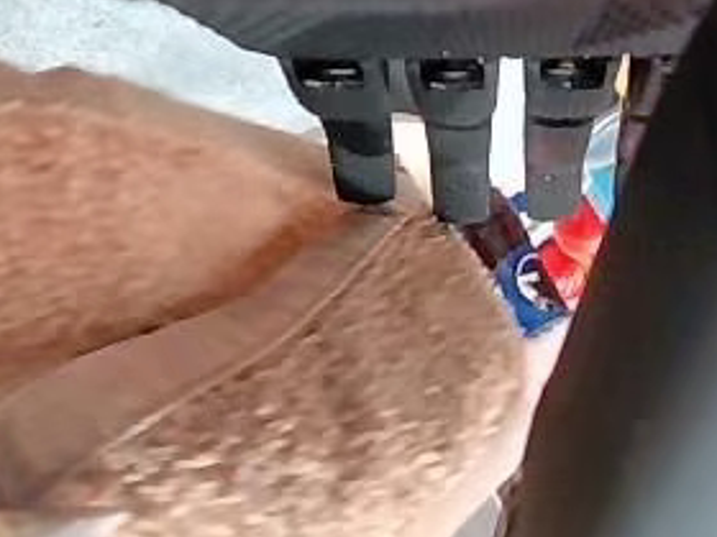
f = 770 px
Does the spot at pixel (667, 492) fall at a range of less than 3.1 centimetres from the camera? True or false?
False.

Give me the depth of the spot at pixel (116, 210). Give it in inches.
About 5.3 inches.

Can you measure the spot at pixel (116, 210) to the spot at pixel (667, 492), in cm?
About 10.1 centimetres.

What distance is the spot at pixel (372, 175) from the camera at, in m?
About 0.143 metres.

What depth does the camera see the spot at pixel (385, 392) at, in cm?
About 12.8 centimetres.

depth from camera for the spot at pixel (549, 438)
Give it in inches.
About 2.9 inches.

